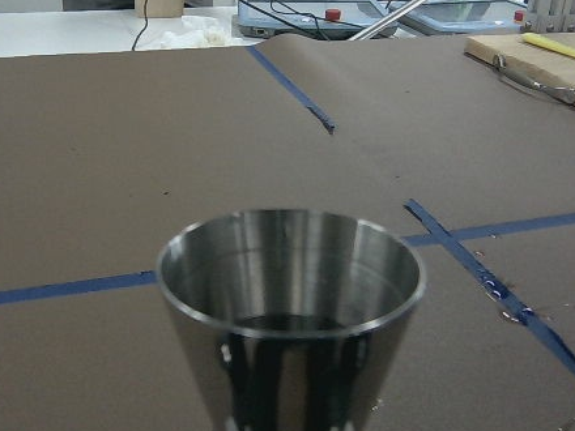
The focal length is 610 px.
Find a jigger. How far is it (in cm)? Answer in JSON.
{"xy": [290, 303], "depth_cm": 13.8}
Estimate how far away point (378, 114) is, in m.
0.509
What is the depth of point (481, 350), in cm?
26.1
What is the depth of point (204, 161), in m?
0.422
